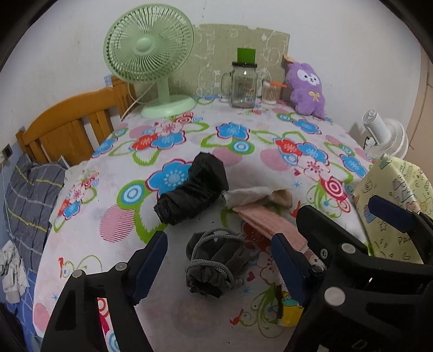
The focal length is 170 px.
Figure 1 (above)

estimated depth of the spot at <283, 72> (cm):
46.5
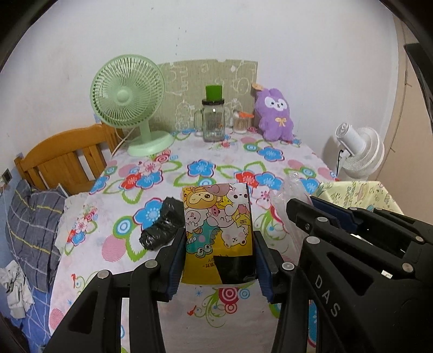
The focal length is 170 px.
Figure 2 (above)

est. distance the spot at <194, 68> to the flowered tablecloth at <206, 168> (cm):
39.2
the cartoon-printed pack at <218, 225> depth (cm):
10.4
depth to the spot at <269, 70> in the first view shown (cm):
46.3
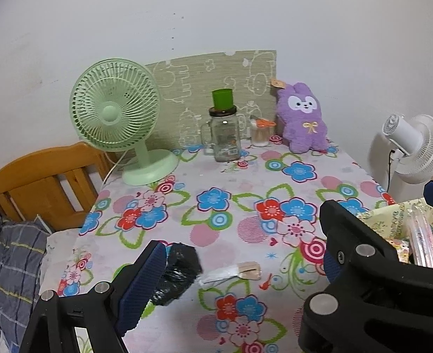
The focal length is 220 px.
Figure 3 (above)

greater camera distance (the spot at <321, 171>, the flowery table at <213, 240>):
spot at <321, 171>
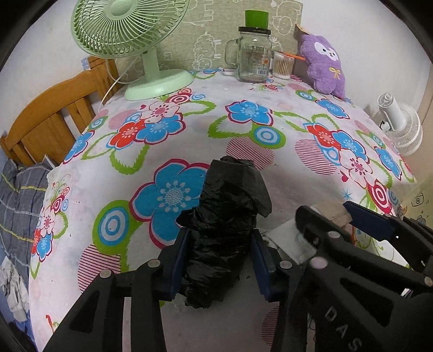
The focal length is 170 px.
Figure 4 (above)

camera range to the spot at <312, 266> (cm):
4.9
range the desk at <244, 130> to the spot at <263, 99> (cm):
11.5
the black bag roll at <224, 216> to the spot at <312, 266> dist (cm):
5.7
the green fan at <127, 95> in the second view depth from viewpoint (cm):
31.8
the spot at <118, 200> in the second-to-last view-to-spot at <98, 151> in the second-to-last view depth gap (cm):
13.4
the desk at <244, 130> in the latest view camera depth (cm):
20.4
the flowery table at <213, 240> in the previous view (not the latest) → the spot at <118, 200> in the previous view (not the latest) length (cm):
28.0
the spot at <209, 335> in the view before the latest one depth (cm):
22.1
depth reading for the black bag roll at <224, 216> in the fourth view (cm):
9.6
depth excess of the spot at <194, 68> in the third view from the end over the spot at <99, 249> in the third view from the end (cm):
23.8
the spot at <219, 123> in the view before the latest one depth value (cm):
52.5
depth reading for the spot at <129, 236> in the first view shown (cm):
17.3
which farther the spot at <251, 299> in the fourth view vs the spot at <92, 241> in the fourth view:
spot at <92, 241> in the fourth view
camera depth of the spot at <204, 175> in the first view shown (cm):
19.2
